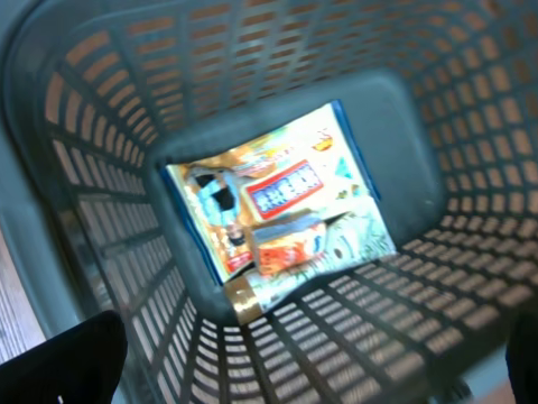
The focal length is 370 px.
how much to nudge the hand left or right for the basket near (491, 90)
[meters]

right: 0.196 meters

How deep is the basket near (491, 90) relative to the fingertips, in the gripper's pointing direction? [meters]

0.334 meters

